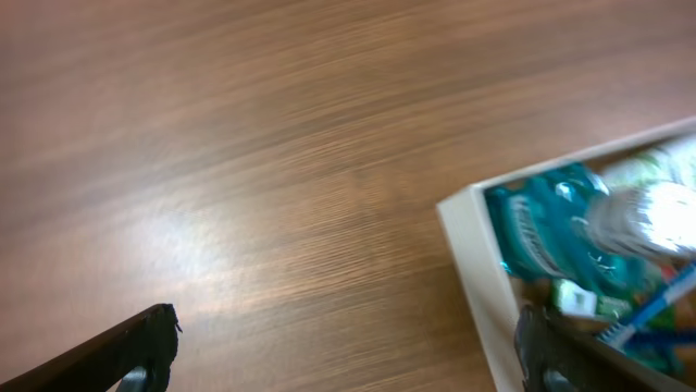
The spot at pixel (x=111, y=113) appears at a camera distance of 34.9 centimeters.
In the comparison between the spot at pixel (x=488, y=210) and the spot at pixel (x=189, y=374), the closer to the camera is the spot at pixel (x=488, y=210).
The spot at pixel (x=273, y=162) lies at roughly 33.5 centimeters from the camera.
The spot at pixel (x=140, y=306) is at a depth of 31.9 centimeters.
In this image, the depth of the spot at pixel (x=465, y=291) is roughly 31.1 centimeters.
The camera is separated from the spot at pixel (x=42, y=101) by 35.4 centimeters.
